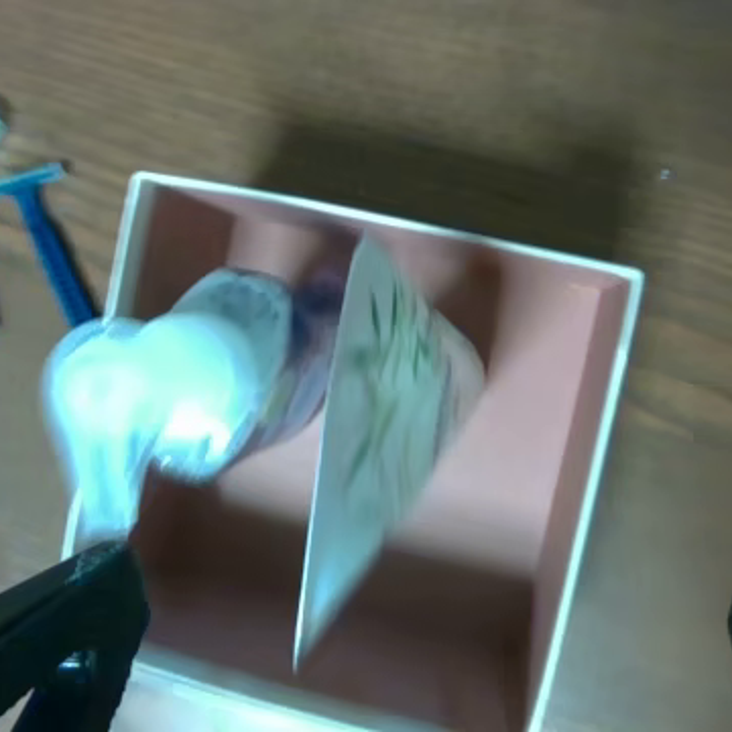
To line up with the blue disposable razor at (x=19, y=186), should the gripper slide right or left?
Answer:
Left
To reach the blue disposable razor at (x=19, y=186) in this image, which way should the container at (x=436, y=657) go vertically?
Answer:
Up
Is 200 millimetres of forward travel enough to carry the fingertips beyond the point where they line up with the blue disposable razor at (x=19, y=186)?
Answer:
Nope
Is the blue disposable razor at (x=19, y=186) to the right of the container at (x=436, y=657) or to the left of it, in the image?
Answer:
Left
